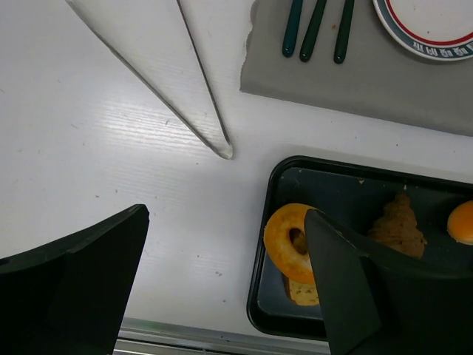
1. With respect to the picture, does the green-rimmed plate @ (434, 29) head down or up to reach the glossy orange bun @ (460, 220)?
down
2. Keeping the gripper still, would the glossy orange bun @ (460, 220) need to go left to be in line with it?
Yes
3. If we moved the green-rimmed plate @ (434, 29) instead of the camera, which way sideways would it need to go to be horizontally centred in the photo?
left
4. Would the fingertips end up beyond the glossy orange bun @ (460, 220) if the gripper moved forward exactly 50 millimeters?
No
